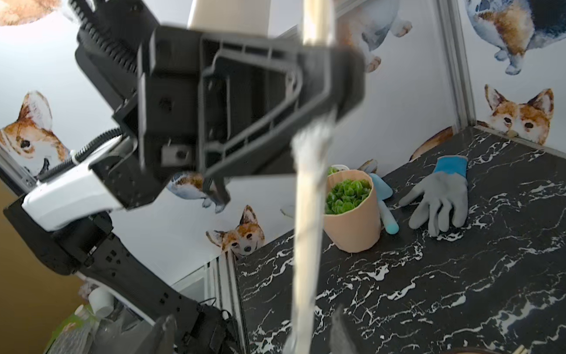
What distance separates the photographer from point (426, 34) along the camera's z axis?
0.732 metres

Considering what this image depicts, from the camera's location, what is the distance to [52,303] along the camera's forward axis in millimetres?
862

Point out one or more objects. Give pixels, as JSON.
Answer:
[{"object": "packaging", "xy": [306, 171]}]

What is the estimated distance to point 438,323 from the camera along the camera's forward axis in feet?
1.622

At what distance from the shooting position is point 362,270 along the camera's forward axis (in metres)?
0.622

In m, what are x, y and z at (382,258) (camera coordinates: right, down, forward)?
(0.195, 0.152, 0.622)

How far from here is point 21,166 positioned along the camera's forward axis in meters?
0.590

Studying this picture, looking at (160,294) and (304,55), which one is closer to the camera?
(304,55)

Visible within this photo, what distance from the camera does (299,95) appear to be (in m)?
0.092

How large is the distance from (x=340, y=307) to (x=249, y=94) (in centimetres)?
53.9

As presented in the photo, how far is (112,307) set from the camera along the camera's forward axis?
810 millimetres

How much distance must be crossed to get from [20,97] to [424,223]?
34.16 inches

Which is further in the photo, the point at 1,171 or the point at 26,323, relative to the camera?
the point at 26,323

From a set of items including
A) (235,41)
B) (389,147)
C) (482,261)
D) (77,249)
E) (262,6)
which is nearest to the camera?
(235,41)

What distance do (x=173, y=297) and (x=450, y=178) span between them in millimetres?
609

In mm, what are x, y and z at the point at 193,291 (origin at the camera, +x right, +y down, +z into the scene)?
(-248, 287, 786)

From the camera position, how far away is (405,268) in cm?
58.6

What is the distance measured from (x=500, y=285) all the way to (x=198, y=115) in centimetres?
55.6
